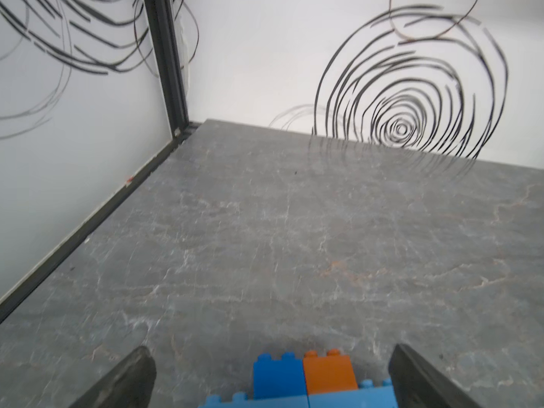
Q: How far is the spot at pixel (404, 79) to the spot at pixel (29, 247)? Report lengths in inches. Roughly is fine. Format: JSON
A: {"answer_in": 23}
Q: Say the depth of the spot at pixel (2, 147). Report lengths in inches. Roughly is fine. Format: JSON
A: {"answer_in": 10}
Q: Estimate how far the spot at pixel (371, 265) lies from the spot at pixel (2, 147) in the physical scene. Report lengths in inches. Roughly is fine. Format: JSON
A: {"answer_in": 15}
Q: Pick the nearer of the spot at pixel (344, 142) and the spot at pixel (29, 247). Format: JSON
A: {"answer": "spot at pixel (29, 247)"}
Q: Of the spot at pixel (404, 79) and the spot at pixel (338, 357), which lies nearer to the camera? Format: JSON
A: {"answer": "spot at pixel (338, 357)"}
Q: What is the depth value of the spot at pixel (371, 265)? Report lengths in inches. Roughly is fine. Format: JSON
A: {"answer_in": 10}
